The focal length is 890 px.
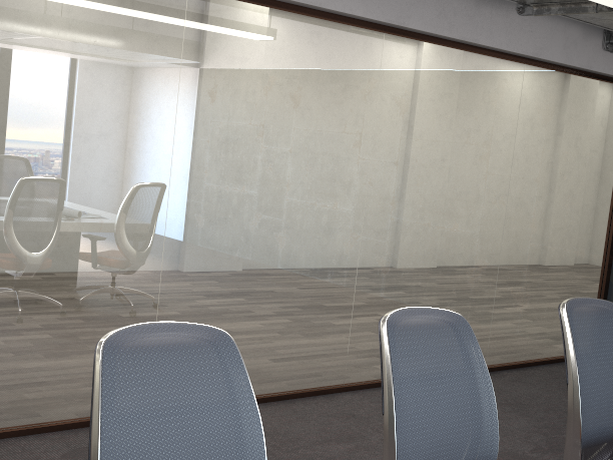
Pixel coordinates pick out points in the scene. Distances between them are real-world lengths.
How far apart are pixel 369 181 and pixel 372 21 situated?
3.40ft

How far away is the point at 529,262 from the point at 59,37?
14.4 feet

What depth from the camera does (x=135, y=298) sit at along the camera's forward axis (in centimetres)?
483

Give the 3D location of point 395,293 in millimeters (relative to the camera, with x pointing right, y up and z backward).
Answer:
(613, -438, -6256)

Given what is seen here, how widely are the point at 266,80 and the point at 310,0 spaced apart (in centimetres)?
53

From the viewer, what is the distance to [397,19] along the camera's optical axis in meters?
5.70

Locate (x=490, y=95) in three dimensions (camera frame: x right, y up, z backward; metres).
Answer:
(1.35, 0.99, -6.64)

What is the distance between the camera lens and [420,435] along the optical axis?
2620 millimetres

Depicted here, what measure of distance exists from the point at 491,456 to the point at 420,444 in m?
0.35

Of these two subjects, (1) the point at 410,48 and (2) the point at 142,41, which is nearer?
(2) the point at 142,41

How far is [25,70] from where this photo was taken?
4.21m

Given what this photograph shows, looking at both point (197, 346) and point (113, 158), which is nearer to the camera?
point (197, 346)

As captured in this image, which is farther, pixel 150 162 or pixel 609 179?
pixel 609 179

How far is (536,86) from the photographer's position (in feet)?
23.0

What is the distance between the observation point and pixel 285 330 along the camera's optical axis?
18.4 feet

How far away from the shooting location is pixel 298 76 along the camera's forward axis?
17.7 ft

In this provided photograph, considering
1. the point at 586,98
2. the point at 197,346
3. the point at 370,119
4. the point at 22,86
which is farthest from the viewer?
the point at 586,98

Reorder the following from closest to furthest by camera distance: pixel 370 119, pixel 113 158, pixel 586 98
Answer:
pixel 113 158, pixel 370 119, pixel 586 98

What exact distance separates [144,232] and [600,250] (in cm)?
467

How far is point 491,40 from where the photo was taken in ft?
20.8

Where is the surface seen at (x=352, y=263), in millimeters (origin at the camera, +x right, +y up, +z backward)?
(299, -218, -5922)

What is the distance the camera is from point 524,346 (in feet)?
24.3

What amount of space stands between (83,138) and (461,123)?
9.89 feet
